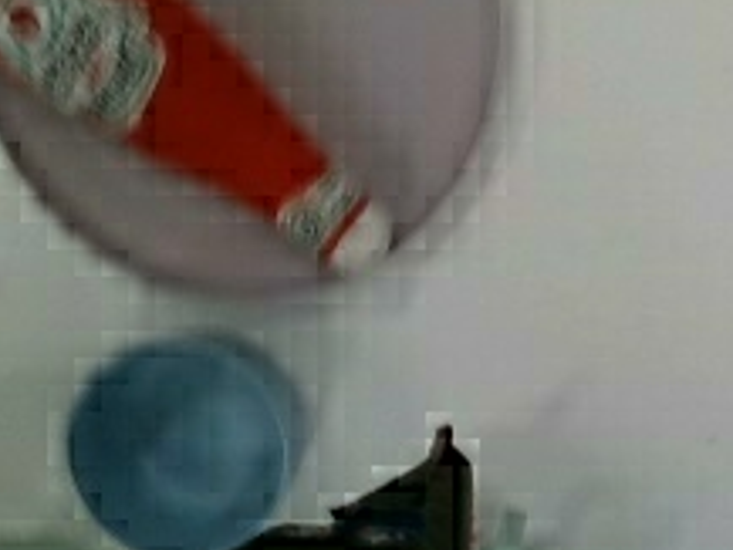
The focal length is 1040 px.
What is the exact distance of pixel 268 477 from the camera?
502 mm

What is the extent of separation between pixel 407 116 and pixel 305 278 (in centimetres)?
9.2

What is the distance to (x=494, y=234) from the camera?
19.81 inches

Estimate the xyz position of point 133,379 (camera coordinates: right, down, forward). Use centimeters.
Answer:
(-10.9, 5.0, 51.1)

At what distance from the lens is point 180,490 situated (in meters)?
0.508

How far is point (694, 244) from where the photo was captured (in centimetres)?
49.5

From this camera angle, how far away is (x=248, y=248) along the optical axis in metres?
0.501

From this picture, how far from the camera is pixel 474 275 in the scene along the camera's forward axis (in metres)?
0.503

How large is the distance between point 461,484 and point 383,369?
0.354 m

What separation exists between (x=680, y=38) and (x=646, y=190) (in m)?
0.079

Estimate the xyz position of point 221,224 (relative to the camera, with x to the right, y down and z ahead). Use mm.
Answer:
(-67, -24, 501)

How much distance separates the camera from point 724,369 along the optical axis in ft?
1.607

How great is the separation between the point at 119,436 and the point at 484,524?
0.177 metres

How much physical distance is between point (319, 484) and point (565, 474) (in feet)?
0.387

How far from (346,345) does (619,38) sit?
20.3 cm

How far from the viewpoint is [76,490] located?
1.667 ft

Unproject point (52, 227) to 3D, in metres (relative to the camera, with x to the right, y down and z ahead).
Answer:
(-0.148, -0.022, 0.522)

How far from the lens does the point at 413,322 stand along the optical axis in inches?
19.83
